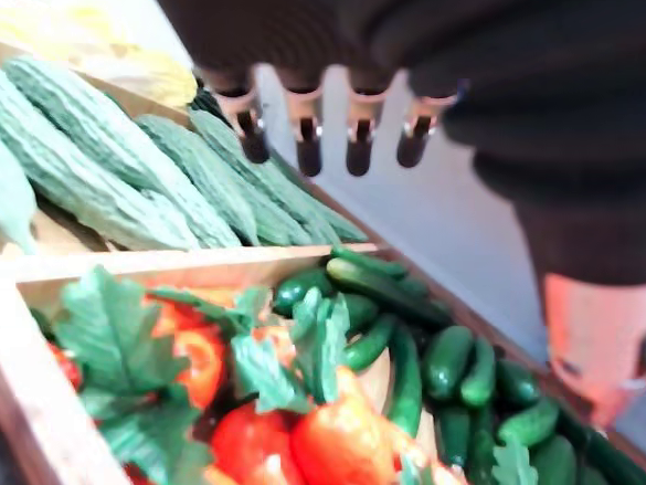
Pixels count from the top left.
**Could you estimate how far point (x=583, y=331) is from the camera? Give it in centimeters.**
Around 14.8 cm.

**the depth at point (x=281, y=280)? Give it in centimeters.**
Maybe 35.0 cm.

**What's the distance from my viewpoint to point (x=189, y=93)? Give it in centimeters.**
Depth: 52.0 cm.

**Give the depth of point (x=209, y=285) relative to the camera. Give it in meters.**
About 0.254 m.

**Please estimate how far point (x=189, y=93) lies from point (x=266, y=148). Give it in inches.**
I get 16.7 in.

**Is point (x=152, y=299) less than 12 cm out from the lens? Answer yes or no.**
No

